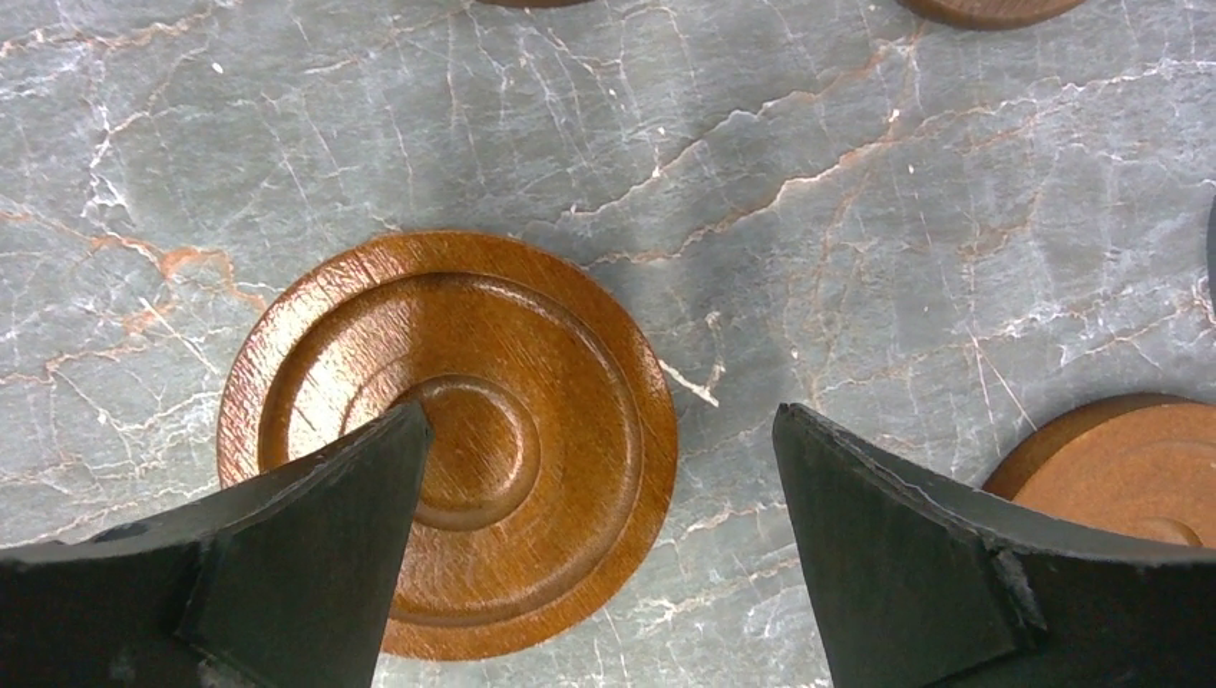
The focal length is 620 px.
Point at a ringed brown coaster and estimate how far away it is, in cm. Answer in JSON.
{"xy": [449, 318], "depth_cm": 14.7}
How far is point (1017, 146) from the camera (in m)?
0.162
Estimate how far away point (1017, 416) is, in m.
0.176
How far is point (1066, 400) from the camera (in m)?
0.176
